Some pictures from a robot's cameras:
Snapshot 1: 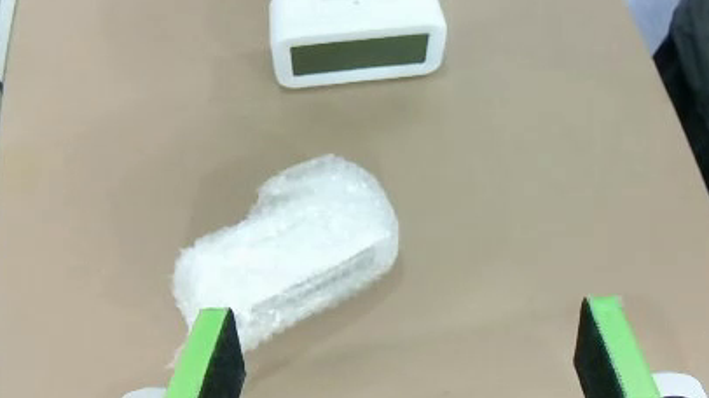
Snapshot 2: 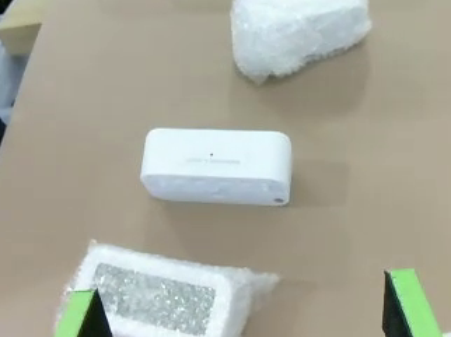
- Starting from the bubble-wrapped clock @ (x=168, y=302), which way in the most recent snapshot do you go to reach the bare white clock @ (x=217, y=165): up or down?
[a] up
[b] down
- a
